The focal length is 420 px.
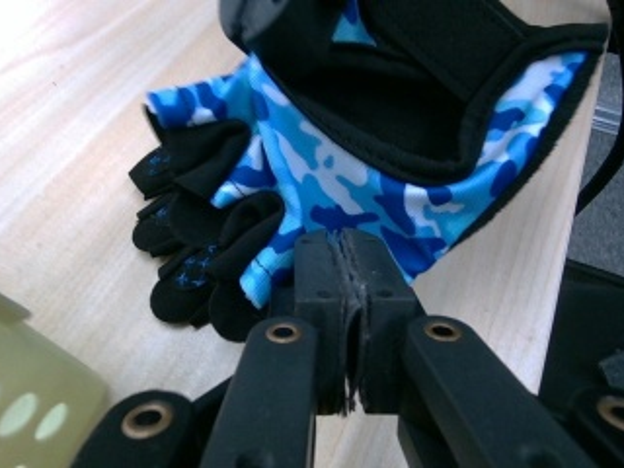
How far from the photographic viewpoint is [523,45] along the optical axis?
3.91 inches

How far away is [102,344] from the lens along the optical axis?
0.435ft

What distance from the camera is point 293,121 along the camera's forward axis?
0.10 metres

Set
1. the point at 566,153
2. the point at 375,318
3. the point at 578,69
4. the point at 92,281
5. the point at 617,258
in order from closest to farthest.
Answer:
the point at 375,318, the point at 578,69, the point at 92,281, the point at 566,153, the point at 617,258

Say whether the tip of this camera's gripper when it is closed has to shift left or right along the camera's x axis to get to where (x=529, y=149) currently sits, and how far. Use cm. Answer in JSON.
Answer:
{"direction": "right", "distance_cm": 4.1}

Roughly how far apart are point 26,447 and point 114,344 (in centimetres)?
4.0

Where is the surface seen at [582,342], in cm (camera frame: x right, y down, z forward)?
(13.8, 5.5, 21.7)

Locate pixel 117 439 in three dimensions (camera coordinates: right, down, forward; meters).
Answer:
(-0.024, 0.026, 0.052)

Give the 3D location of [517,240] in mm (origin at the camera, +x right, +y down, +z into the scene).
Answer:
(75, 3, 157)

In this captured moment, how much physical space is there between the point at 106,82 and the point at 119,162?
0.166 feet

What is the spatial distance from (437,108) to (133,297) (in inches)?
4.39

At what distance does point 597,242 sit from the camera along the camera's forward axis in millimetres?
911

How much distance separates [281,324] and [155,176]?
10.5cm

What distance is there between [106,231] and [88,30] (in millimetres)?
125

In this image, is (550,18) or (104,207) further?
(550,18)

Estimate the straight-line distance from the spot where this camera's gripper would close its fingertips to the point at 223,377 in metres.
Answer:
0.05

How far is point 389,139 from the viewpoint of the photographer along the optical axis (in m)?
0.11

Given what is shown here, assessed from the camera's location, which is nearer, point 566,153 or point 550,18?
point 566,153

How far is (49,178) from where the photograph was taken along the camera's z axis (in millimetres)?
164

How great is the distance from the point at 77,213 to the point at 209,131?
0.08 meters

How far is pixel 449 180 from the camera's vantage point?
98 millimetres

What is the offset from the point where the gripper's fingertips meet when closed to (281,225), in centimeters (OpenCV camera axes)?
(-1.5, -1.0, 0.2)

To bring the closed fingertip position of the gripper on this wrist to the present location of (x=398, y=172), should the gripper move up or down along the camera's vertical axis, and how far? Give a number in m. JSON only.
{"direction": "up", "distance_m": 0.022}

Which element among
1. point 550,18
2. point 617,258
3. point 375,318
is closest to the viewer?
point 375,318

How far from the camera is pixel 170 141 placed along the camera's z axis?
10.8 centimetres

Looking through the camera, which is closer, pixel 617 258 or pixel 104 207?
pixel 104 207

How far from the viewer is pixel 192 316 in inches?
5.30
